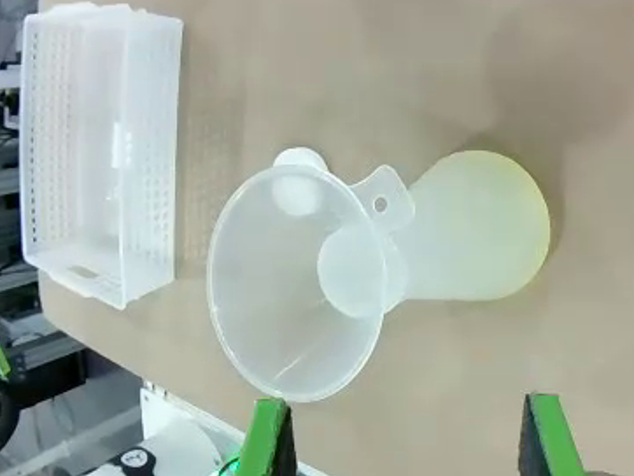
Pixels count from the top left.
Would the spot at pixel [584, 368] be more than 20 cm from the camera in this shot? yes
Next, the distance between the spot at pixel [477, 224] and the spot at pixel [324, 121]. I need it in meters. It's about 0.19 m.
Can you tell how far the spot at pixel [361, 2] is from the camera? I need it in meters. I'd estimate 0.47 m.
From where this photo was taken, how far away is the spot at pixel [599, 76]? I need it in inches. I'd estimate 15 in.
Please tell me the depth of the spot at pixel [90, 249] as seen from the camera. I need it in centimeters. I'd estimate 72 cm.
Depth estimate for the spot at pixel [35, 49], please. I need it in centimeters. Roughly 65 cm from the viewpoint.
